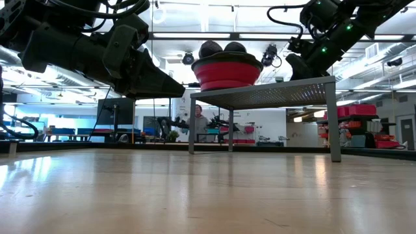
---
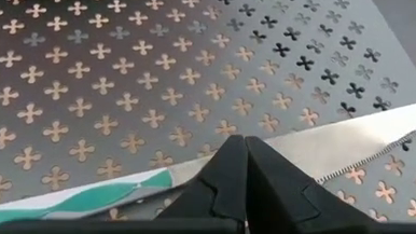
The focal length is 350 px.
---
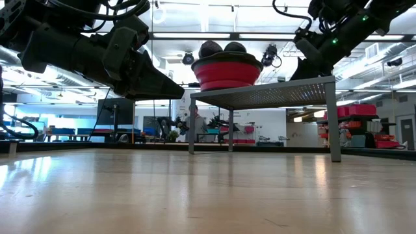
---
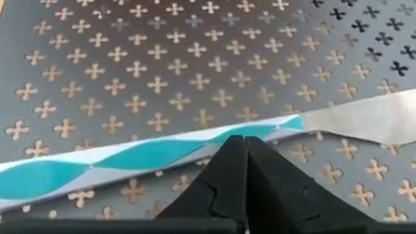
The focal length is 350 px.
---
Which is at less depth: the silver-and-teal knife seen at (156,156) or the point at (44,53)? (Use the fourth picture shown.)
Pretty sure it's the silver-and-teal knife seen at (156,156).
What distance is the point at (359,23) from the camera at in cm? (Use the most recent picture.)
Roughly 15.2cm from the viewpoint.
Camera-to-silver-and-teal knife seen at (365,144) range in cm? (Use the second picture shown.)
The camera is 13.1cm from the silver-and-teal knife seen at (365,144).
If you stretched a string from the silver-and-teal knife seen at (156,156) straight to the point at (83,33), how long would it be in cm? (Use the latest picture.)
Around 6.6cm.
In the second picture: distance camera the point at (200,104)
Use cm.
The point at (200,104) sits about 12.7cm away.
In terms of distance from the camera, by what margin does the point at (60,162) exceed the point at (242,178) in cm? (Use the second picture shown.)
By about 3.3cm.
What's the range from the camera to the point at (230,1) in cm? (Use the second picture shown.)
15.7cm from the camera.
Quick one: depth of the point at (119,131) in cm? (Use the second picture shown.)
Looks like 11.8cm.
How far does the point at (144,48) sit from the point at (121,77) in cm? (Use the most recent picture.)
Best guess: 1.7cm.
